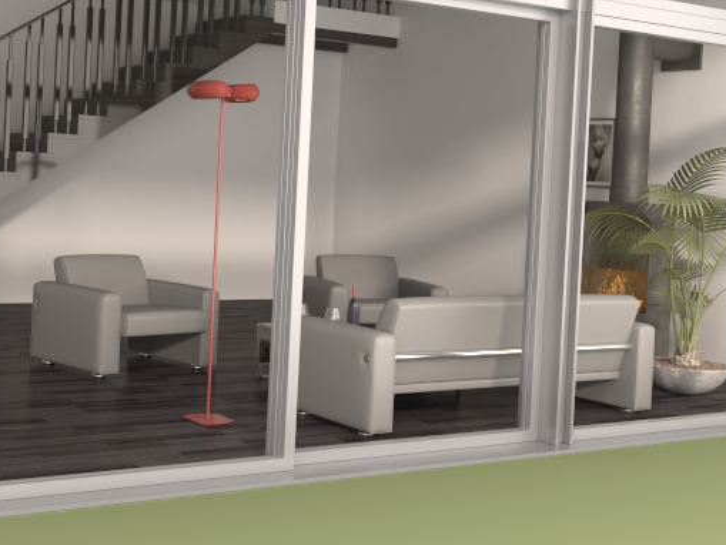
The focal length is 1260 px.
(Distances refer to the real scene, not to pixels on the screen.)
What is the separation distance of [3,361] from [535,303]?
3.73 m

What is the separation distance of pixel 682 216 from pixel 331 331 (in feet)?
9.06

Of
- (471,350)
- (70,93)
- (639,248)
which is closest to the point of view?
(471,350)

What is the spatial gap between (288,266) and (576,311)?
1.71 metres

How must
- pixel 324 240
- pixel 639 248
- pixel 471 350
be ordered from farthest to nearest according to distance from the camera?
pixel 324 240
pixel 639 248
pixel 471 350

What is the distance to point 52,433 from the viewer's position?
20.3 feet

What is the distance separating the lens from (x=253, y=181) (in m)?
13.2

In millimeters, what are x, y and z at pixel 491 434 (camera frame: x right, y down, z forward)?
(638, 805, 6410)

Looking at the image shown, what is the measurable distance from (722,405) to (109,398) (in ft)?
12.6

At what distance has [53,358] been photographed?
8.16 metres

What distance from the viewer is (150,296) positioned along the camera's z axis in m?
8.75

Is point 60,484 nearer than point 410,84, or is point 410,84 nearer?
point 60,484

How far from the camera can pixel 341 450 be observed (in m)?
5.87

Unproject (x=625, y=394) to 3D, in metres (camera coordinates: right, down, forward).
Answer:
(1.56, 0.72, 7.67)

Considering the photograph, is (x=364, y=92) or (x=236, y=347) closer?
(x=236, y=347)

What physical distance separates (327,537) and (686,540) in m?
1.39

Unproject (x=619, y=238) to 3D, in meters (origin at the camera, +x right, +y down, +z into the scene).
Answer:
(1.84, -0.24, 9.15)

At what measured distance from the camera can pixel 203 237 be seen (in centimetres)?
1290

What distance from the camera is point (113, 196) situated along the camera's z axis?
12.3 metres

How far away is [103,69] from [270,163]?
2119 millimetres

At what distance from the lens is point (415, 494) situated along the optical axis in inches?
213

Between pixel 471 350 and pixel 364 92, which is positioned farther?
pixel 364 92

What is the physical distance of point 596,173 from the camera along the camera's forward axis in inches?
420
